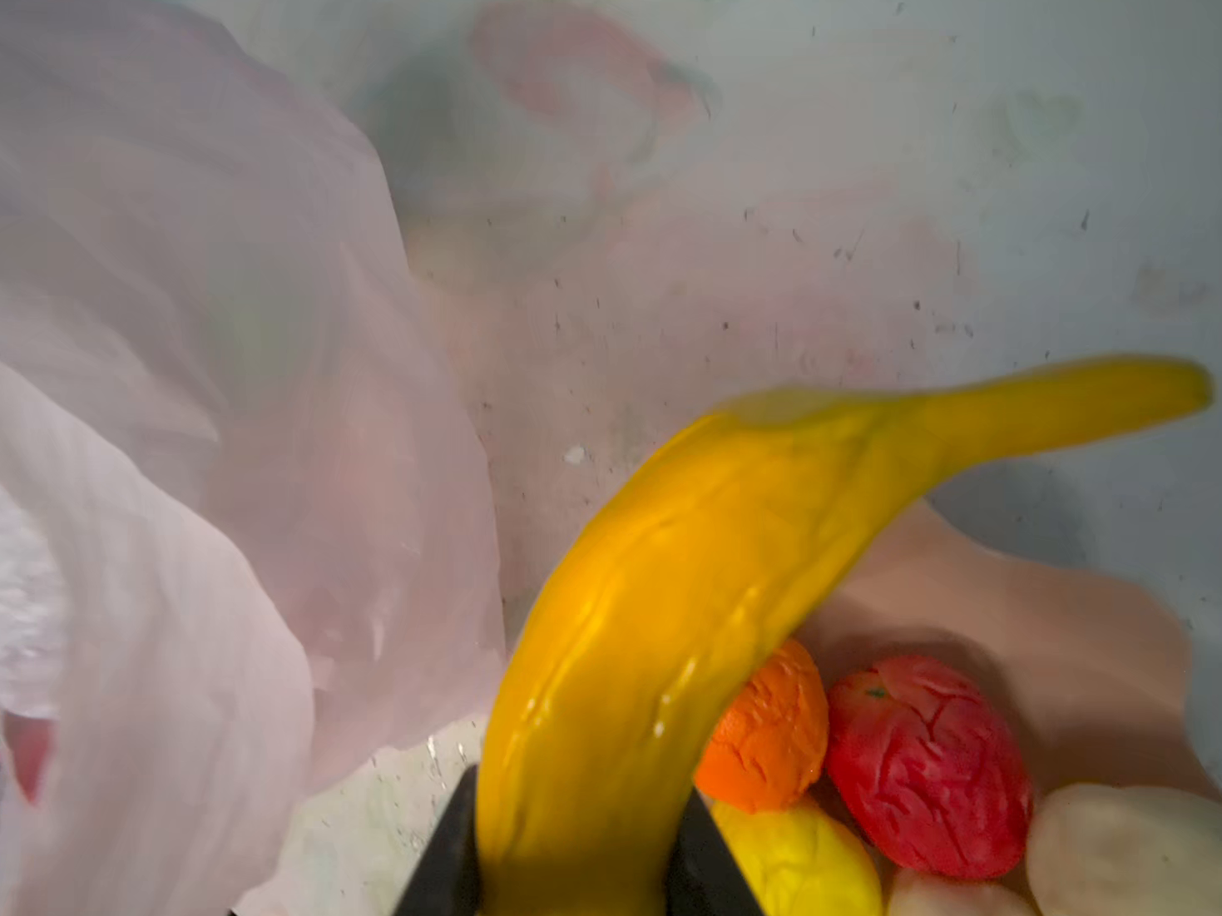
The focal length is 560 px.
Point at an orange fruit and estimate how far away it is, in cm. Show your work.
Location: (761, 765)
Opposite edges: (728, 803), (820, 679)
Apparent span = sqrt((820 - 728)^2 + (803 - 679)^2) = 154 px
Actual span: about 5.5 cm
Distance from the camera = focal length * actual span / apparent span = 560 * 5.5 / 154 = 20.0 cm
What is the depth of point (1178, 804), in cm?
17.0
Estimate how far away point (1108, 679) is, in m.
0.208
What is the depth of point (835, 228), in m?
0.307
